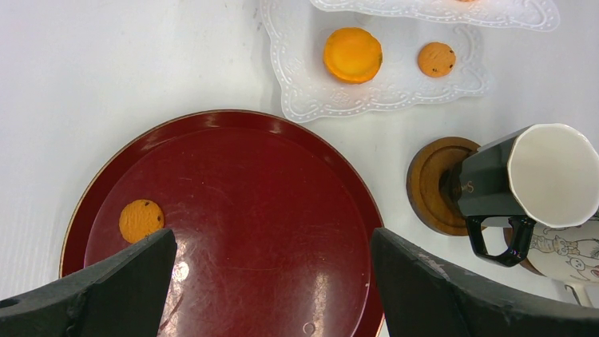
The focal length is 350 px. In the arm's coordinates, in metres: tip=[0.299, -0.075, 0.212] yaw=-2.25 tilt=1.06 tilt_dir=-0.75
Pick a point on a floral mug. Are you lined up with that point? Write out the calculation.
Floral mug: at (569, 253)
Going straight down, the gripper lands at: (249, 245)
Gap right in the image ≈ 0.299 m
Gap up in the image ≈ -0.011 m
Image right, in the arm's axes = (cos(yaw), sin(yaw)) = (cos(-2.25), sin(-2.25)) = (-0.628, -0.778)
Image up, in the arm's axes = (-sin(yaw), cos(yaw)) = (0.778, -0.628)
Move = gap right · image right + gap up · image up = 0.299 · (-0.628, -0.778) + (-0.011) · (0.778, -0.628) = (-0.196, -0.226) m
New position = tip + move = (0.299, -0.075) + (-0.196, -0.226) = (0.103, -0.301) m
Distance to move = √((-0.196)² + (-0.226)²) = 0.299 m
Lined up (within 0.02 m)? 0.299 ≥ 0.02, so no
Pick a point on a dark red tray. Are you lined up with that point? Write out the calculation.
Dark red tray: at (272, 319)
Going straight down, the gripper lands at: (249, 245)
Gap right in the image ≈ 0.024 m
Gap up in the image ≈ -0.071 m
Image right, in the arm's axes = (cos(yaw), sin(yaw)) = (cos(-2.25), sin(-2.25)) = (-0.628, -0.778)
Image up, in the arm's axes = (-sin(yaw), cos(yaw)) = (0.778, -0.628)
Move = gap right · image right + gap up · image up = 0.024 · (-0.628, -0.778) + (-0.071) · (0.778, -0.628) = (-0.070, 0.026) m
New position = tip + move = (0.299, -0.075) + (-0.070, 0.026) = (0.229, -0.049) m
Distance to move = √((-0.070)² + 0.026²) = 0.075 m
Lined up (within 0.02 m)? 0.075 ≥ 0.02, so no
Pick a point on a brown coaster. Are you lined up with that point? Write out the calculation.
Brown coaster: at (449, 149)
Going straight down, the gripper lands at: (249, 245)
Gap right in the image ≈ 0.219 m
Gap up in the image ≈ 0.103 m
Image right, in the arm's axes = (cos(yaw), sin(yaw)) = (cos(-2.25), sin(-2.25)) = (-0.628, -0.778)
Image up, in the arm's axes = (-sin(yaw), cos(yaw)) = (0.778, -0.628)
Move = gap right · image right + gap up · image up = 0.219 · (-0.628, -0.778) + 0.103 · (0.778, -0.628) = (-0.057, -0.235) m
New position = tip + move = (0.299, -0.075) + (-0.057, -0.235) = (0.242, -0.310) m
Distance to move = √((-0.057)² + (-0.235)²) = 0.242 m
Lined up (within 0.02 m)? 0.242 ≥ 0.02, so no
